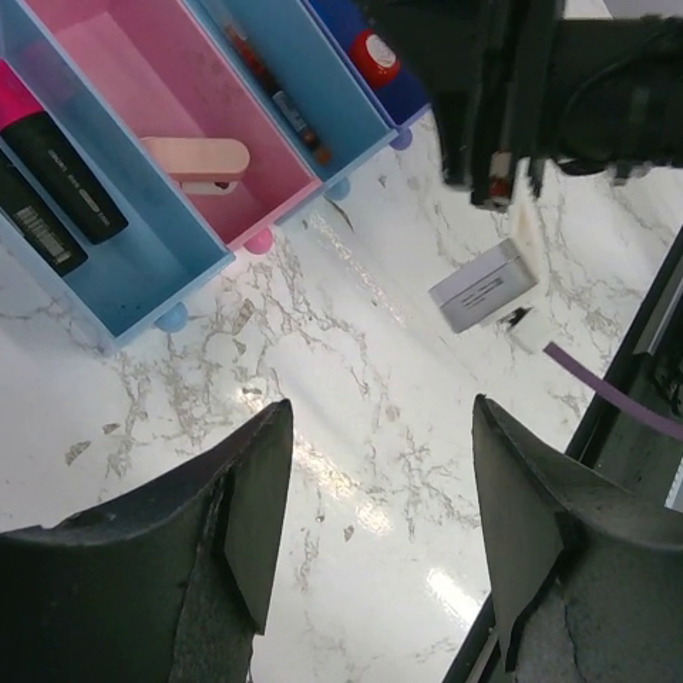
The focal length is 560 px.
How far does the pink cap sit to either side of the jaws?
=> Left by 20.2 cm
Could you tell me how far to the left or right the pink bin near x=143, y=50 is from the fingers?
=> Left by 15.3 cm
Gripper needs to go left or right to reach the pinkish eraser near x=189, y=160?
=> Left
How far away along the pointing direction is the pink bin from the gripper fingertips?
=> Approximately 28.7 cm
